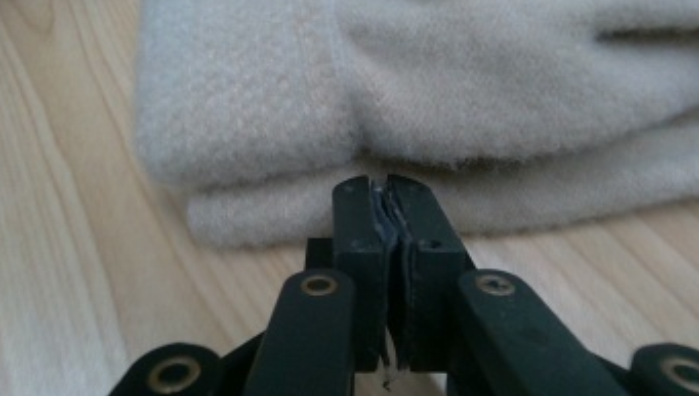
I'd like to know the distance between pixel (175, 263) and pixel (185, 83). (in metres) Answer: roughly 0.047 metres
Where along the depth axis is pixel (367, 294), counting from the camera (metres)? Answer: roughly 0.074 metres
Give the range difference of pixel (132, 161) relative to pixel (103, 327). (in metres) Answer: roughly 0.023 metres
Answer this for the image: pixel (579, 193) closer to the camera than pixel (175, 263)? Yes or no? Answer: yes
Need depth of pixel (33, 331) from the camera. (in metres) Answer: roughly 0.111 metres
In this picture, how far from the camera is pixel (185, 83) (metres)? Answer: roughly 0.098 metres
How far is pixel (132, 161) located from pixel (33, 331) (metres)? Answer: roughly 0.052 metres
